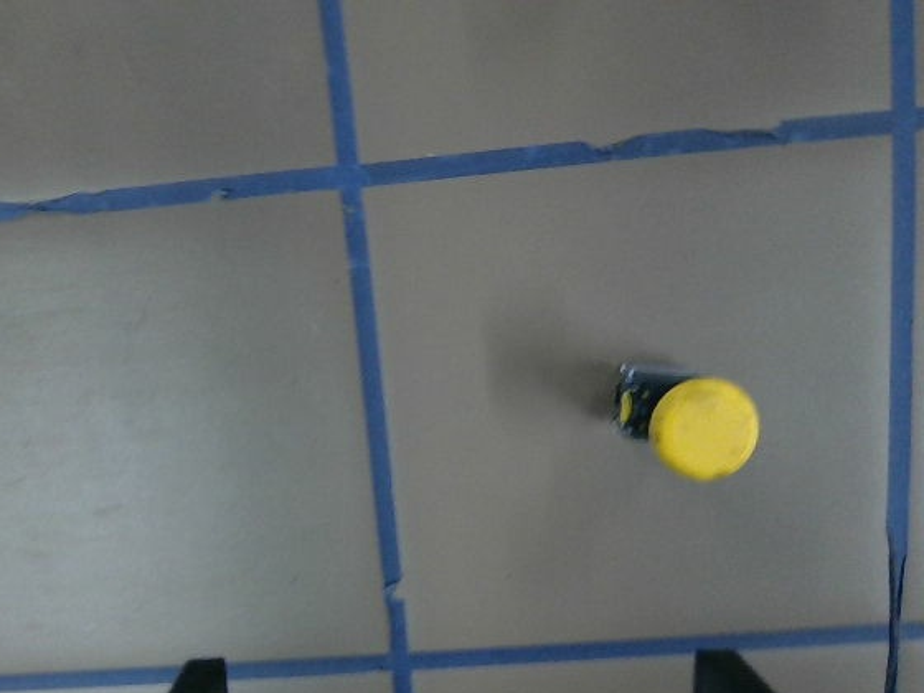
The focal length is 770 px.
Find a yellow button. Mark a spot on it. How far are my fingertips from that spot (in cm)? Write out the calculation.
Where the fingertips would meet: pixel (455, 672), depth ≈ 16.0 cm
Yellow button: pixel (705, 419), depth ≈ 27.9 cm
Forward = object depth - fingertip depth = 27.9 - 16.0 = 11.9 cm
Right of the fingertips ≈ 10.0 cm
Down from the fingertips ≈ -4.9 cm
Total distance = √(forward² + right² + down²) = √(11.9² + 10.0² + (-4.9)²) = 16.3 cm
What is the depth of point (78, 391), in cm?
36.9
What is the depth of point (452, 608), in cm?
37.9
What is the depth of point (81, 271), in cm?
35.7
